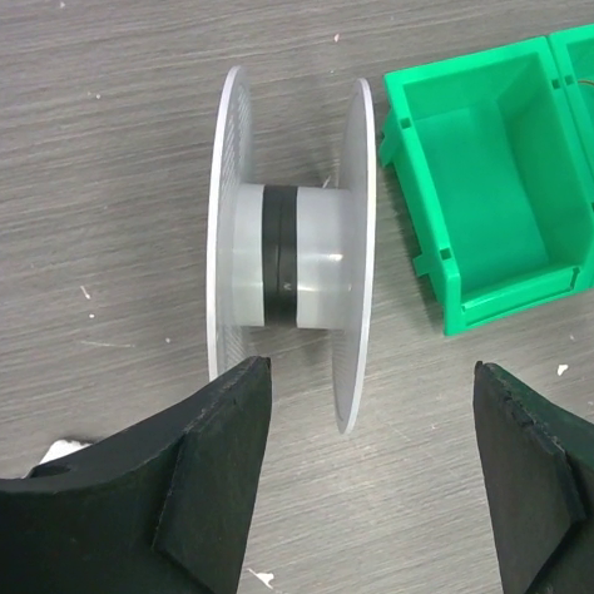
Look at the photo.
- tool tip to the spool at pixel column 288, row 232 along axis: 12.2 centimetres
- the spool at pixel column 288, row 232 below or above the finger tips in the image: above
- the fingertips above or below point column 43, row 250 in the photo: below
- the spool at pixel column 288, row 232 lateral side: left
